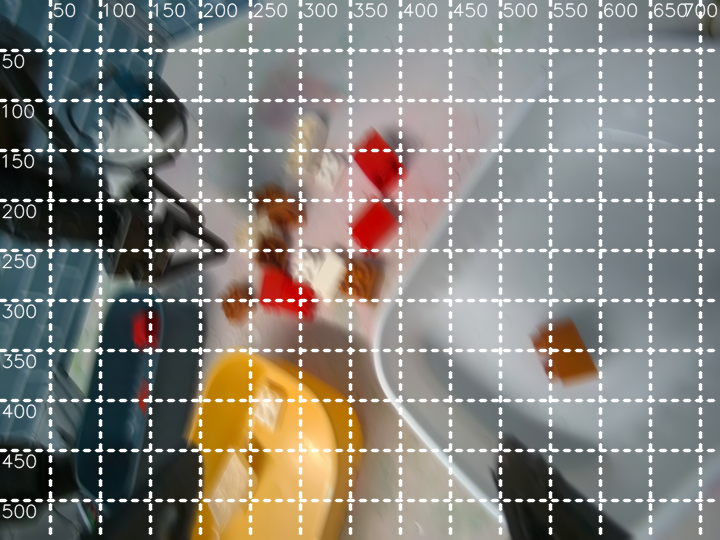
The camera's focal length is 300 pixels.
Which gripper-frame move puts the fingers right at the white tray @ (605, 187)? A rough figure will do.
right 19 cm, up 5 cm, forward 16 cm

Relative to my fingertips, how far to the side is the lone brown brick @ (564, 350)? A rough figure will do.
right 14 cm

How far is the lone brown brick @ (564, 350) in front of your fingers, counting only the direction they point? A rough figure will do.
9 cm

